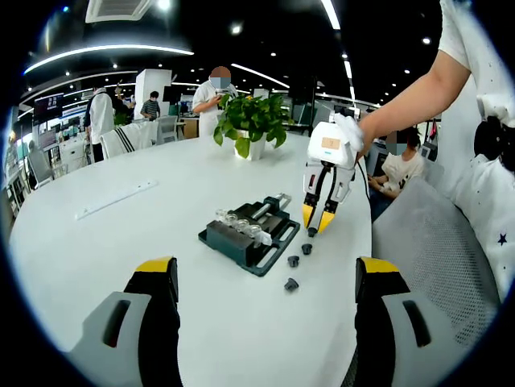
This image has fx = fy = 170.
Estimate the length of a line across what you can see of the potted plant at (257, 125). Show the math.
Real size ≈ 29.6 cm
Edge pixels: (216, 125), (285, 126)
Size in pixels = √((285 − 216)² + (126 − 125)²) = 69 px
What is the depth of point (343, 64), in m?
3.13
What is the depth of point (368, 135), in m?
0.26
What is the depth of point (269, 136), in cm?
72.7
